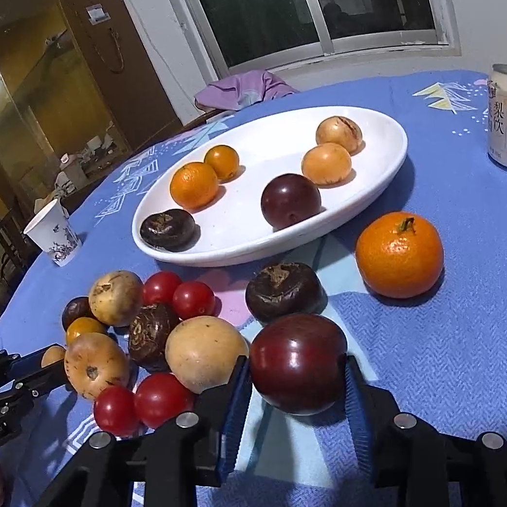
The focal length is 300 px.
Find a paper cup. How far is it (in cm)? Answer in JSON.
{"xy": [47, 229], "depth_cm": 29.9}
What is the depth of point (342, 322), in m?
0.15
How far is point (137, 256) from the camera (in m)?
0.27
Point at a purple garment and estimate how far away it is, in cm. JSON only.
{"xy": [237, 91], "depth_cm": 93.5}
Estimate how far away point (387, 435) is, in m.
0.07
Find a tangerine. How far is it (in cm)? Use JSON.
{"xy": [399, 252], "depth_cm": 13.2}
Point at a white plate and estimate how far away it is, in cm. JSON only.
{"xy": [272, 146], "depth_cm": 31.5}
